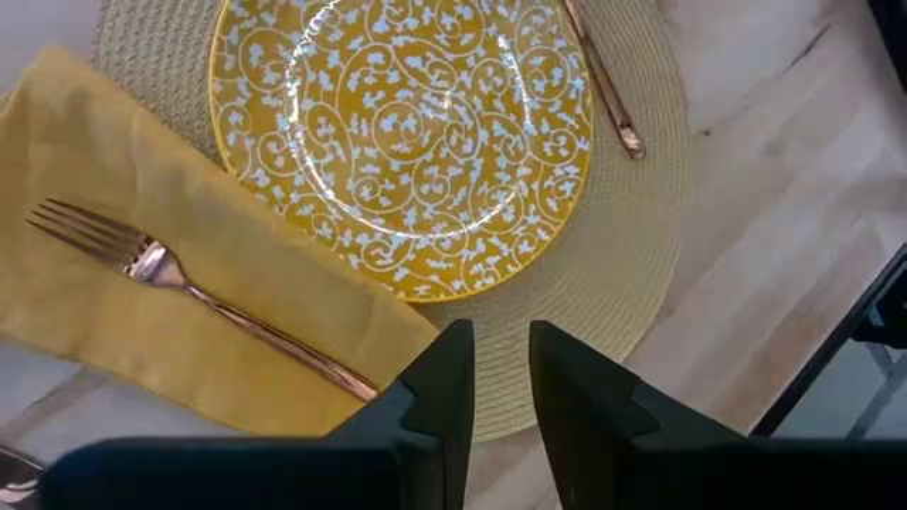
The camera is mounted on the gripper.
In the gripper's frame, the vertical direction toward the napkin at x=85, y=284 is down.
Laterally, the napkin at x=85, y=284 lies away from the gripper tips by 18cm left.
